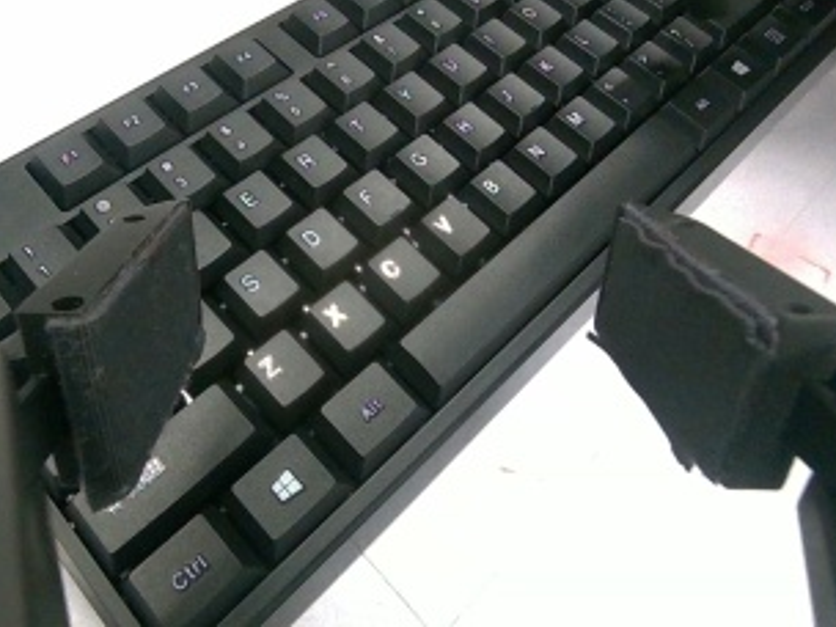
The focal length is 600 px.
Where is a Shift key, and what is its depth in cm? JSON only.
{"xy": [207, 446], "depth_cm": 12.3}
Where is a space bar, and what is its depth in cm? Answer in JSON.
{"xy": [463, 331], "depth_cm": 14.0}
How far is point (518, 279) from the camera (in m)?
0.148
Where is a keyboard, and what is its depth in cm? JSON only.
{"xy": [405, 144], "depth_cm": 16.6}
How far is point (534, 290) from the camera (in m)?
0.148
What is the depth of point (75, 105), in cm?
18.6
